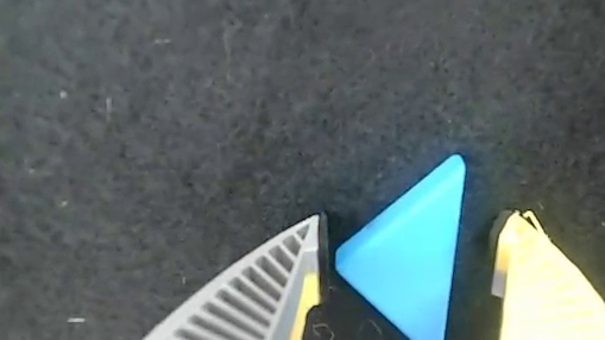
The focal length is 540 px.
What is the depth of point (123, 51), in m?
0.10
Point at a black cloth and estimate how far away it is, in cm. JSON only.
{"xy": [341, 17], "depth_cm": 10.3}
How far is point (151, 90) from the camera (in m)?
0.11
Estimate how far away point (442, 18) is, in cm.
10.3
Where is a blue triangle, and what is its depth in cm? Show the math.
Pixel: (407, 256)
Endpoints: (342, 244), (454, 259)
Size in pixels = sqrt((454 - 342)^2 + (259 - 244)^2) = 113 px
True size: about 2.5 cm
Depth = focal length * true size / size in pixels = 540 * 2.5 / 113 = 11.9 cm
